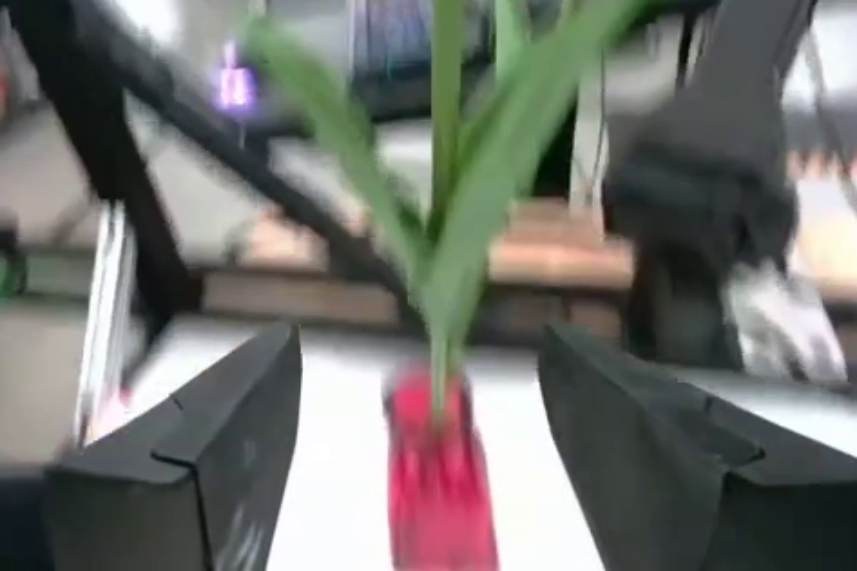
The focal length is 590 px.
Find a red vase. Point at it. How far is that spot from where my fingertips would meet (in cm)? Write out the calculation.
Where the fingertips would meet: pixel (423, 347), depth ≈ 10.9 cm
Red vase: pixel (426, 450), depth ≈ 24.8 cm
Forward = object depth − fingertip depth = 24.8 − 10.9 = 13.9 cm
Right of the fingertips ≈ 1.5 cm
Down from the fingertips ≈ 6.8 cm
Straight-line distance = √(forward² + right² + down²) = √(13.9² + 1.5² + 6.8²) = 15.5 cm
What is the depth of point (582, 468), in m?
0.09
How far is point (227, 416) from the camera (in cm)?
6.8
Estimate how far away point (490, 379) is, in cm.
38.1
